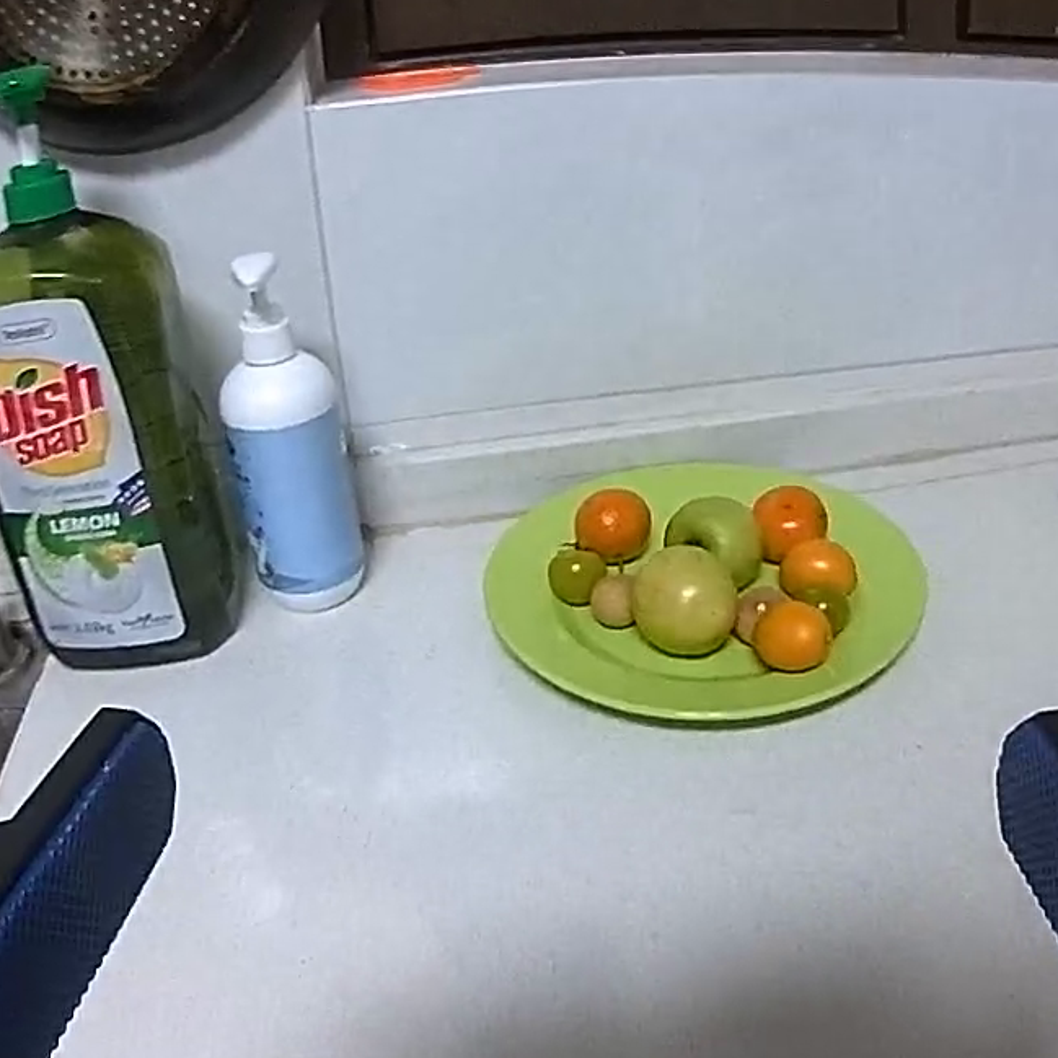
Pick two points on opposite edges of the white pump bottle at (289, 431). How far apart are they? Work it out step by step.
Real size ≈ 5.9 cm
Edge pixels: (228, 446), (343, 419)
Size in the image = √((343 - 228)² + (446 - 419)²) = 118 px
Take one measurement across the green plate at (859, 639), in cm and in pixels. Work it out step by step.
Real size ≈ 22.2 cm
Edge pixels: (483, 594), (926, 594)
Size in the image = 926 - 483 = 443 px
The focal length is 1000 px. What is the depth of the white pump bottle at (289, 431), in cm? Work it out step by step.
Depth = focal length · real size / size in the image = 1000 · 5.9 / 118 = 50.0 cm
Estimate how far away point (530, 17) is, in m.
0.56
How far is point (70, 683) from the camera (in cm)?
46.3
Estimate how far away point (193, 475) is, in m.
0.46
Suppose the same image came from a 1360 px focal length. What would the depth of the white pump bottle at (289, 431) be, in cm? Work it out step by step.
Depth = focal length · real size / size in the image = 1360 · 5.9 / 118 = 68.0 cm
